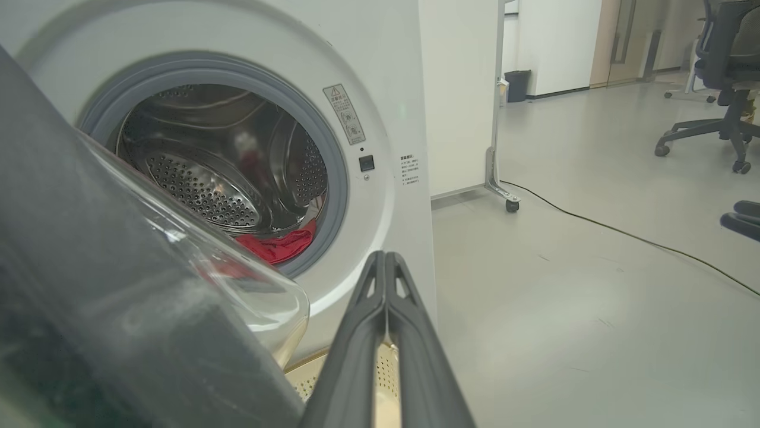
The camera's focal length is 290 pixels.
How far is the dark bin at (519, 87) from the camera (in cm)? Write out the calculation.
Real span ≈ 23.8 cm
Edge pixels: (517, 71), (521, 100)
Apparent span = √((521 - 517)² + (100 - 71)²) = 29 px
Depth = focal length · real span / apparent span = 290 · 23.8 / 29 = 238.0 cm
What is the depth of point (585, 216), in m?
1.06
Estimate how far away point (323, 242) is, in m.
0.44
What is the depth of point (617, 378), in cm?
58.7
